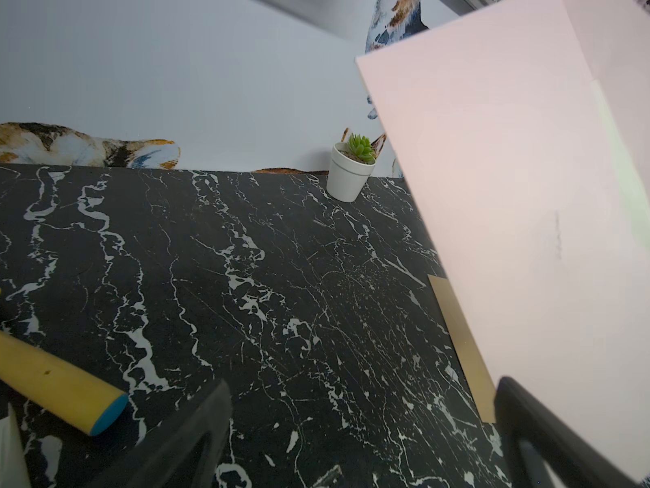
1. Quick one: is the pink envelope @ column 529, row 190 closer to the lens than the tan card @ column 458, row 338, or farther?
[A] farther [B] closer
[B] closer
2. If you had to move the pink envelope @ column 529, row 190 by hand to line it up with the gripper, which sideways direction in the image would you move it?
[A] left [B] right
[A] left
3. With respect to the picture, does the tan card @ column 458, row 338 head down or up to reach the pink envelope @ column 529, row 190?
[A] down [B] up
[B] up
